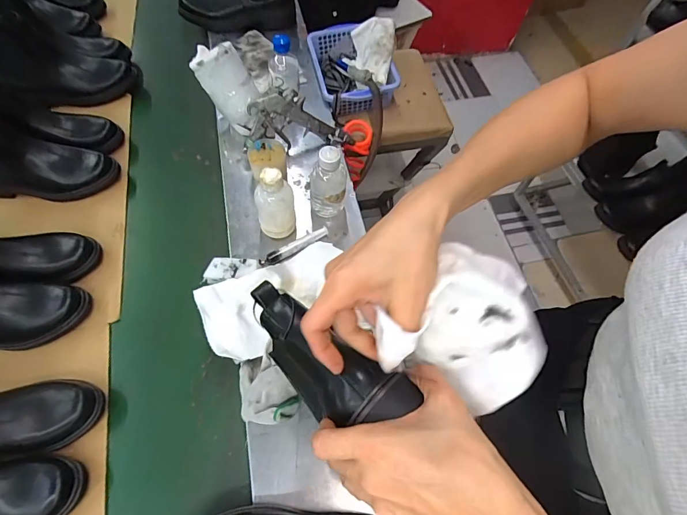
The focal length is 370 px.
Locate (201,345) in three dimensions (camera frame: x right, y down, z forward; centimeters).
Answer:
(-21.8, 13.5, 56.7)

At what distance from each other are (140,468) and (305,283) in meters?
0.332

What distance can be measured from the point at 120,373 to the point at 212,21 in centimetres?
80.4

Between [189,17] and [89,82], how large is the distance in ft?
0.922

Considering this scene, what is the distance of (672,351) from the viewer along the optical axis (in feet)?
0.644

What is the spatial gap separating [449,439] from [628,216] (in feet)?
4.104

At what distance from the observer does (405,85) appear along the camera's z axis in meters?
0.868

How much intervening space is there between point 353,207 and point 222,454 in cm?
43.0

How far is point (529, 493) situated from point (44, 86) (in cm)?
98.2

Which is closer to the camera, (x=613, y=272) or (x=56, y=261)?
(x=56, y=261)

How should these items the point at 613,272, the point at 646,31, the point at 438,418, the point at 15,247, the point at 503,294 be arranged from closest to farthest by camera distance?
1. the point at 438,418
2. the point at 503,294
3. the point at 15,247
4. the point at 646,31
5. the point at 613,272

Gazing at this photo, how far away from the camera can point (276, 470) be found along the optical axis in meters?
0.464

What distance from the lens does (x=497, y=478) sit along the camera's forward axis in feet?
0.694

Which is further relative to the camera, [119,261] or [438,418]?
[119,261]

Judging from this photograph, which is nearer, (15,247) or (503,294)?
(503,294)

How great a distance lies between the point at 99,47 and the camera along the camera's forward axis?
2.647ft

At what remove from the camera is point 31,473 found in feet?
1.455

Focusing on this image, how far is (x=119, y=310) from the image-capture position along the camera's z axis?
1.915 ft

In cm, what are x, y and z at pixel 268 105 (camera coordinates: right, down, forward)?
(-13.2, -26.7, 65.0)

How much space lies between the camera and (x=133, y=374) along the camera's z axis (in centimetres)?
54.0

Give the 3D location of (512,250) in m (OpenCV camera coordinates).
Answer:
(0.720, -0.031, 1.579)

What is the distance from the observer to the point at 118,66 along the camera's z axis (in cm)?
78.7

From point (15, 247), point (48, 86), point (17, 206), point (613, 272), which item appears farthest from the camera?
point (613, 272)
